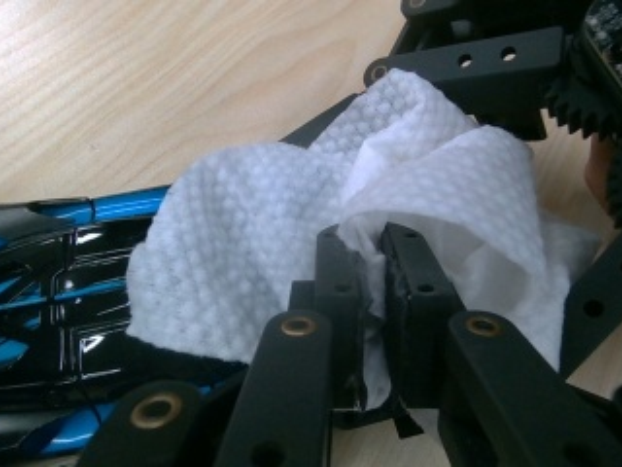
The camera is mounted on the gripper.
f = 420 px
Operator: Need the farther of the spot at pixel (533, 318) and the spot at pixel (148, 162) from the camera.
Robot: spot at pixel (148, 162)
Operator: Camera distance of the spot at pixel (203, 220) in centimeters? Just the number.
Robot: 8.6
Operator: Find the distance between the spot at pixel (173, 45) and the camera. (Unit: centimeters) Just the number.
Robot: 17.1
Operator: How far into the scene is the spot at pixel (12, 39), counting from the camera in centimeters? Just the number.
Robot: 16.3
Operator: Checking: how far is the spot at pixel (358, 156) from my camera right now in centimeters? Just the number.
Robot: 10.0
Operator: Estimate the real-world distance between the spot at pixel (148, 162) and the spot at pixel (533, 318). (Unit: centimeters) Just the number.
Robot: 12.7
